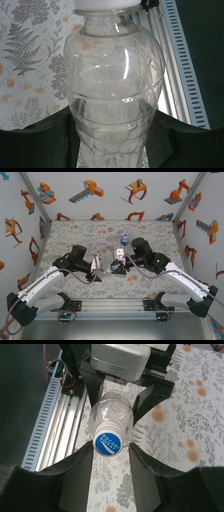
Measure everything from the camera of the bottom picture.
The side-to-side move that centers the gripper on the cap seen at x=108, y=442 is 0.2 cm left.
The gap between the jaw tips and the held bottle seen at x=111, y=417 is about 3.2 cm.
